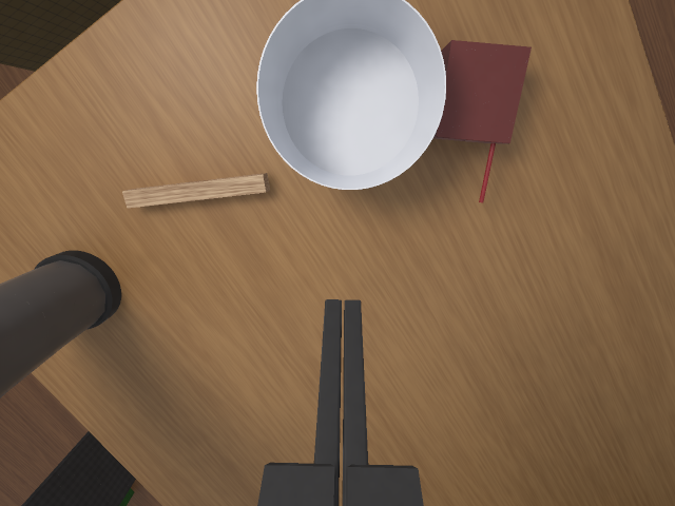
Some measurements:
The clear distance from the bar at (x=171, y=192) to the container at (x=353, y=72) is 38 mm.
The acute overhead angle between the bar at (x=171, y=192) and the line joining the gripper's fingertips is 7 deg.
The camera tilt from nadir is 18 deg.
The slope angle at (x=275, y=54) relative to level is 89 deg.
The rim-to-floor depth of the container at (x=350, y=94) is 84 mm.
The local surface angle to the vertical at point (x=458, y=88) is 90 deg.
